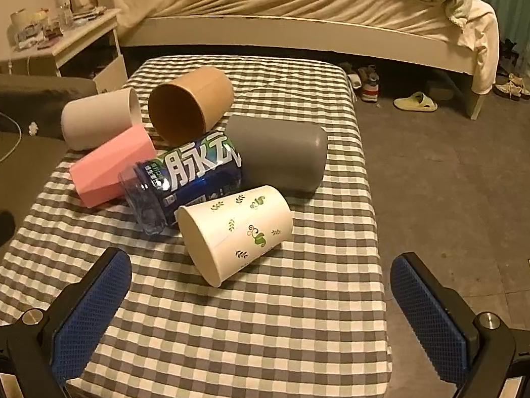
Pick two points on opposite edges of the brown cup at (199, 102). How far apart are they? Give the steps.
True span ≈ 11.4 cm
Endpoints: (151, 123), (232, 88)
Apparent span = √((232 − 151)² + (123 − 88)²) = 88 px
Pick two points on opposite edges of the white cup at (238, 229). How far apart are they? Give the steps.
True span ≈ 5.6 cm
Endpoints: (221, 197), (254, 259)
Apparent span = √((254 − 221)² + (259 − 197)²) = 70 px
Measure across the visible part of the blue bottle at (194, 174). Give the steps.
True span ≈ 11.0 cm
Endpoints: (130, 206), (237, 153)
Apparent span = √((237 − 130)² + (206 − 153)²) = 119 px
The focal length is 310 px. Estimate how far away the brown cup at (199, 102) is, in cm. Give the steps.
Depth = focal length × true span / apparent span = 310 × 11.4 / 88 = 40.2 cm
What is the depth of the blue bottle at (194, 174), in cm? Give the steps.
Depth = focal length × true span / apparent span = 310 × 11.0 / 119 = 28.7 cm
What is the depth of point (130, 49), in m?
1.476
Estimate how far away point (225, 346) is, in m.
0.211
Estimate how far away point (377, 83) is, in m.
1.417
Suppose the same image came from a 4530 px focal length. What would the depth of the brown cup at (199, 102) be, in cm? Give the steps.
Depth = focal length × true span / apparent span = 4530 × 11.4 / 88 = 586.8 cm
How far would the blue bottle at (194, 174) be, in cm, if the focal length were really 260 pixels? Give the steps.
Depth = focal length × true span / apparent span = 260 × 11.0 / 119 = 24.0 cm
